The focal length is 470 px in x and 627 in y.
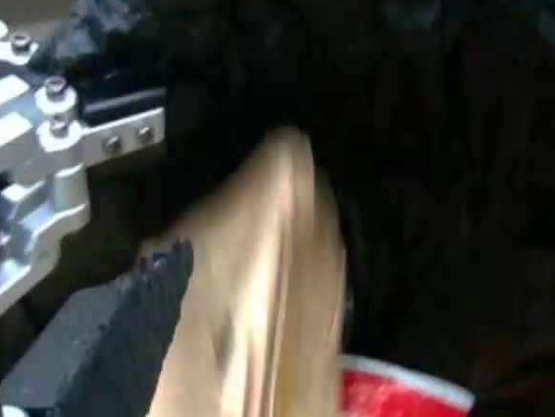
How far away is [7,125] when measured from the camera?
0.124 metres

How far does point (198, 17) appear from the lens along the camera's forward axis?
162 millimetres

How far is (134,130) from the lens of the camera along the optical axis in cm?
16.0

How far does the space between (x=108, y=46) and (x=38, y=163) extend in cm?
3.5

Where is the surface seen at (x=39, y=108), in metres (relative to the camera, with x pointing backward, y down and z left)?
(-0.136, -0.020, 0.063)

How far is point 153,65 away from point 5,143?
0.054 m

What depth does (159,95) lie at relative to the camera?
165 mm

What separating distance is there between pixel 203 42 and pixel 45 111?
0.056m

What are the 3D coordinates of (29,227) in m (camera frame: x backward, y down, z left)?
(-0.136, 0.004, 0.066)

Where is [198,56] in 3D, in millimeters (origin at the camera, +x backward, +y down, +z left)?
(-173, -40, 27)

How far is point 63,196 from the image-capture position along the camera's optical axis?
0.459 ft

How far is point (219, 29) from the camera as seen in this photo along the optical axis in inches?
6.73

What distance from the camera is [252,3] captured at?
169 mm

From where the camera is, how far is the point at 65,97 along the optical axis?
0.143m

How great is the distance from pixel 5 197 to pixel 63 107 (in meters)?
0.024

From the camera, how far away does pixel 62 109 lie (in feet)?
0.457
